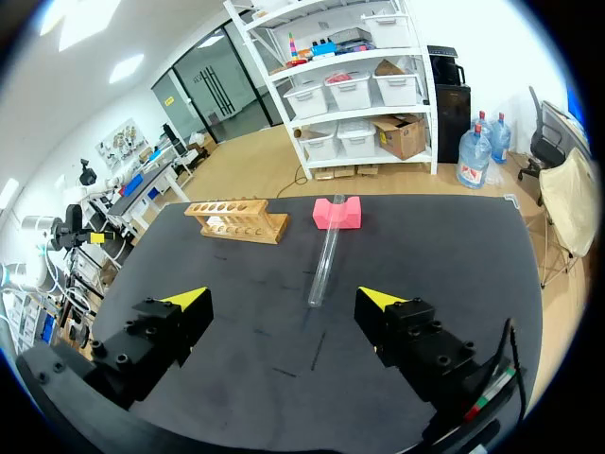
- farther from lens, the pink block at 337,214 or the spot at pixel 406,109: The spot at pixel 406,109.
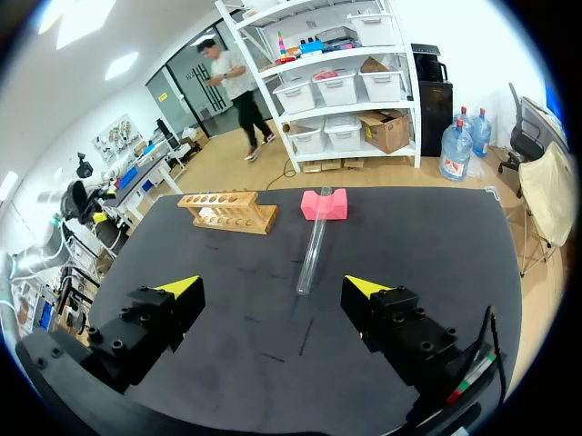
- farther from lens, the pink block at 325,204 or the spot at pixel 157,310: The pink block at 325,204.
